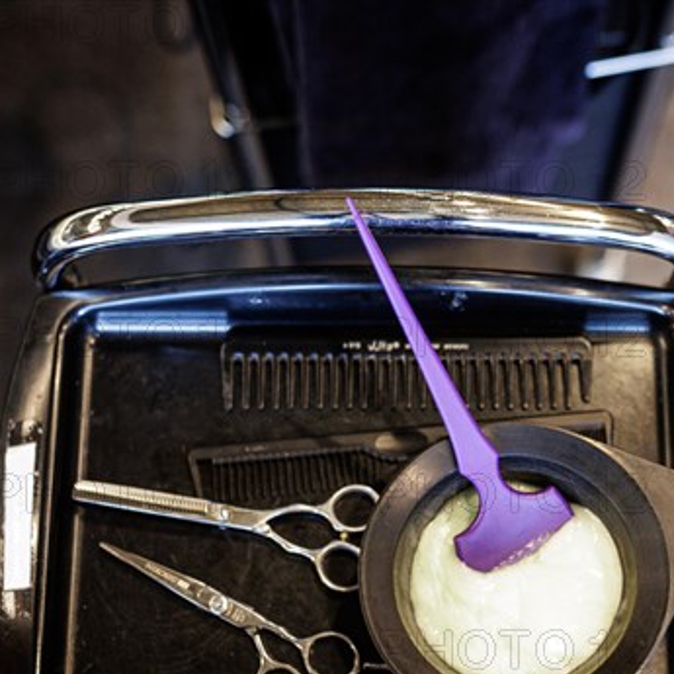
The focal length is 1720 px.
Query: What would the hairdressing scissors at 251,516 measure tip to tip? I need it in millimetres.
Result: 138 millimetres
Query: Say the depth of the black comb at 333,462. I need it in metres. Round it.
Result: 0.83 metres
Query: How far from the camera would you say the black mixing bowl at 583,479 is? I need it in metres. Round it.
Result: 0.79 metres
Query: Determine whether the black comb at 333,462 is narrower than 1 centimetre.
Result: No
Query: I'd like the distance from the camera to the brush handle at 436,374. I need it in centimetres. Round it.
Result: 76 centimetres
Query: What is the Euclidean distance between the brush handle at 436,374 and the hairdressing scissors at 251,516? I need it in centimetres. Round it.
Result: 13 centimetres
